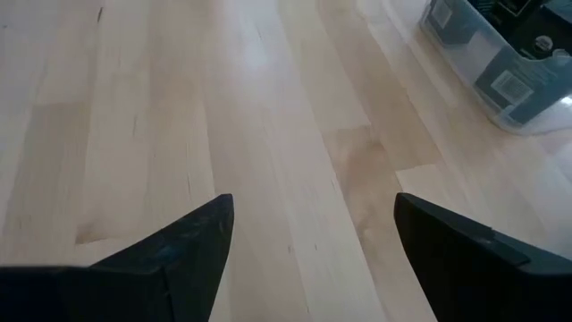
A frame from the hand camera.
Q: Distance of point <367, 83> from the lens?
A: 283 millimeters
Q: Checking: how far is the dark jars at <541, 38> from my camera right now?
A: 223 millimeters
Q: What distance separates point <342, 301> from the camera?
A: 182 millimeters
